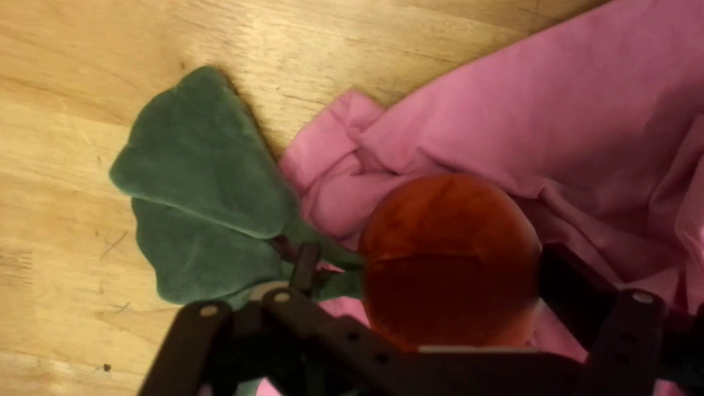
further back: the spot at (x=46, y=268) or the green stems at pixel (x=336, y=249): The spot at (x=46, y=268)
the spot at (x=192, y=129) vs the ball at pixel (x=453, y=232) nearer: The ball at pixel (x=453, y=232)
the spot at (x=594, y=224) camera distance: 18.3 centimeters
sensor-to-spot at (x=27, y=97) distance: 18.9 centimeters
